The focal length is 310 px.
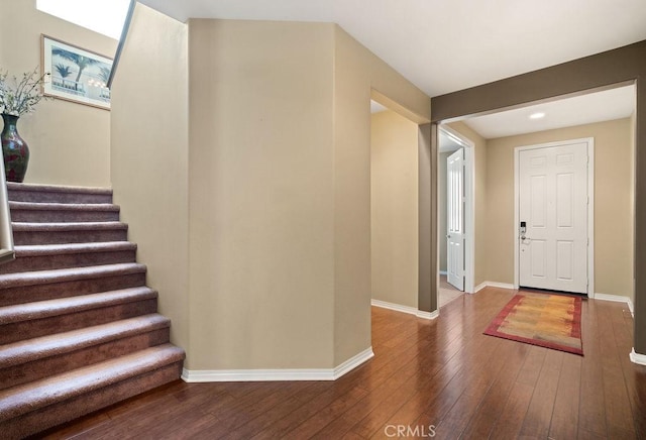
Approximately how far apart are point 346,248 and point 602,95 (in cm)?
351

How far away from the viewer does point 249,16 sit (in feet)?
7.05

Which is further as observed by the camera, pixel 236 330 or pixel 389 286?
pixel 389 286

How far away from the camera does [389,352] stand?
2.65 meters

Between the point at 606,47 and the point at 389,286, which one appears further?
the point at 389,286

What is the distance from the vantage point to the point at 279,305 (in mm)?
2217

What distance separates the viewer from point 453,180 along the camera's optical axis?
16.8 feet

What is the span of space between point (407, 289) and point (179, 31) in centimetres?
336

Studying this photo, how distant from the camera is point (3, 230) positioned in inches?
40.0

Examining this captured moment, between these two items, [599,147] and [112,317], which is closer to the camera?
[112,317]

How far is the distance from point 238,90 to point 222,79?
13 cm

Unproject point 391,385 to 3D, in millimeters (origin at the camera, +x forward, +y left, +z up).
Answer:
(2137, -468, -1134)

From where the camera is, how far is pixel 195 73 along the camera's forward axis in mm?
2168

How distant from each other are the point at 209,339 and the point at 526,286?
16.3 feet

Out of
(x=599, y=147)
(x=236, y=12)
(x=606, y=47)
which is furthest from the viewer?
(x=599, y=147)

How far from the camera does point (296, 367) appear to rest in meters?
2.21

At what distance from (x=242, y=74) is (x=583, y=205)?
5013 millimetres

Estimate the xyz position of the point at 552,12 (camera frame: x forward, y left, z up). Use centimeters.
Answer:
(212, -157, 141)

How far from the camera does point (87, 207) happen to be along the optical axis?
2986 mm

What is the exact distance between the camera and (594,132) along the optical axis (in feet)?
14.6

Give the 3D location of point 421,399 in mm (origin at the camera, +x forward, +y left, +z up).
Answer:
(1966, -622, -1133)

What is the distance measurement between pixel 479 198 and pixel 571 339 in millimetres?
2635

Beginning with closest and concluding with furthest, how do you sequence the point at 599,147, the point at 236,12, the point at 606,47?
the point at 236,12
the point at 606,47
the point at 599,147
